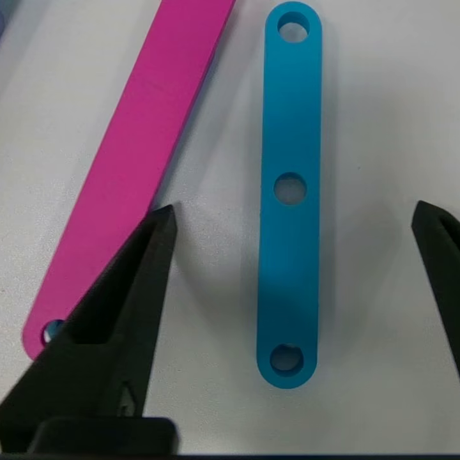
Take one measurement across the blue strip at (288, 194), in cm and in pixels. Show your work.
Actual size ≈ 1.7 cm
Endpoints: (261, 194), (319, 195)
Apparent size = √((319 − 261)² + (195 − 194)²) = 58 px
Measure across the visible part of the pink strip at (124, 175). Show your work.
Actual size ≈ 2.0 cm
Endpoints: (93, 162), (157, 189)
Apparent size = √((157 − 93)² + (189 − 162)²) = 69 px
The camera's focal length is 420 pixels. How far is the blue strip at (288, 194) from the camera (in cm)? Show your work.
Distance = focal length × actual size ÷ apparent size = 420 × 1.7 ÷ 58 = 12.3 cm
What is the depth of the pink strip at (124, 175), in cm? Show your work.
Distance = focal length × actual size ÷ apparent size = 420 × 2.0 ÷ 69 = 12.2 cm
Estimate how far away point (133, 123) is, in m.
0.12
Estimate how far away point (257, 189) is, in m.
0.13
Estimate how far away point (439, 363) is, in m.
0.13
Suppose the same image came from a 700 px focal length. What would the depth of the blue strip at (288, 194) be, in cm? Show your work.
Distance = focal length × actual size ÷ apparent size = 700 × 1.7 ÷ 58 = 20.5 cm
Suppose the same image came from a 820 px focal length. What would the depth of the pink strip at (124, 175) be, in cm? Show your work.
Distance = focal length × actual size ÷ apparent size = 820 × 2.0 ÷ 69 = 23.8 cm
